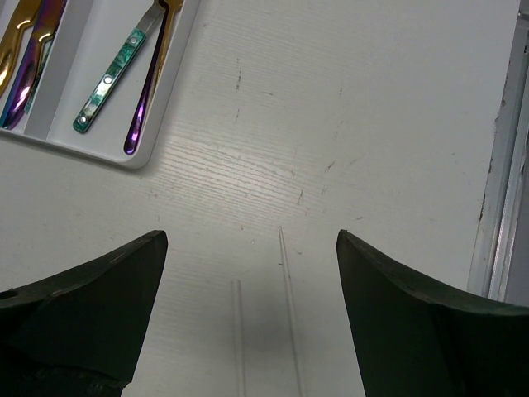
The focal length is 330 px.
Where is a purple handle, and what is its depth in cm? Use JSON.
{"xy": [19, 95], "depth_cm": 30.8}
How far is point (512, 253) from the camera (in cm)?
35.1
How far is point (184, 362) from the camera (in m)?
0.307
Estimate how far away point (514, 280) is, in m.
0.349
